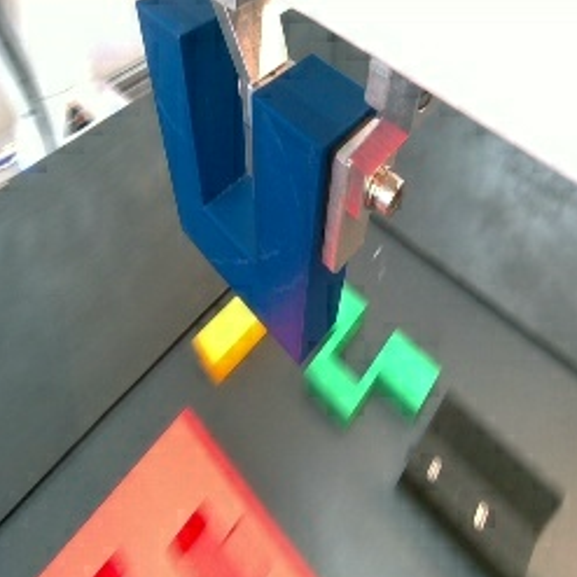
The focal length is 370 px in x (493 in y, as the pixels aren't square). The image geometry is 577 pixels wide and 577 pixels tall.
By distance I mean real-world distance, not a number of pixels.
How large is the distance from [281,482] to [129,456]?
165 mm

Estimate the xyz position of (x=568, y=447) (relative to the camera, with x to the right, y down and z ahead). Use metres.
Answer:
(0.302, 0.129, 0.396)

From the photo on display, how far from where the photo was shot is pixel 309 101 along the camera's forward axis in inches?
5.08

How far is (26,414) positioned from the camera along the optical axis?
0.36m

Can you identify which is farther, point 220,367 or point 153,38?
point 220,367

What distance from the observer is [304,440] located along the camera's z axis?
0.40 m

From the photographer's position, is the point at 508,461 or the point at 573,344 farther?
the point at 573,344

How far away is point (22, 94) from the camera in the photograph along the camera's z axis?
0.45 meters

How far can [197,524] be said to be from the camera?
1.041 ft

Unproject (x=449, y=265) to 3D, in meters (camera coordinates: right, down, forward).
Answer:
(0.221, -0.024, 0.503)

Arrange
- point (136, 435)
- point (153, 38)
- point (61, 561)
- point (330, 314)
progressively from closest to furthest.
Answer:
point (153, 38), point (330, 314), point (61, 561), point (136, 435)

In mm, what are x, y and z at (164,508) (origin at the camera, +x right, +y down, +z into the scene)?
(-108, 143, 315)

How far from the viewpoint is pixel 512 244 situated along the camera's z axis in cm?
46.9

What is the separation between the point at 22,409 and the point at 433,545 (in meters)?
0.42

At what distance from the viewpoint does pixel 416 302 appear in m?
0.49

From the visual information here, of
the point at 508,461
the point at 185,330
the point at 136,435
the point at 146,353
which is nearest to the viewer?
the point at 508,461

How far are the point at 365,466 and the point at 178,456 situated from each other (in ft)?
0.63

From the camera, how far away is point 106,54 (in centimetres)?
79.0

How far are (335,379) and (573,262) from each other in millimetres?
308

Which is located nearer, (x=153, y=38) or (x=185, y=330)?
(x=153, y=38)

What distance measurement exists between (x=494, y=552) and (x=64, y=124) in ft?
1.97

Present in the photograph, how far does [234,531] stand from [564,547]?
0.31m

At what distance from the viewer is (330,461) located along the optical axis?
15.32 inches
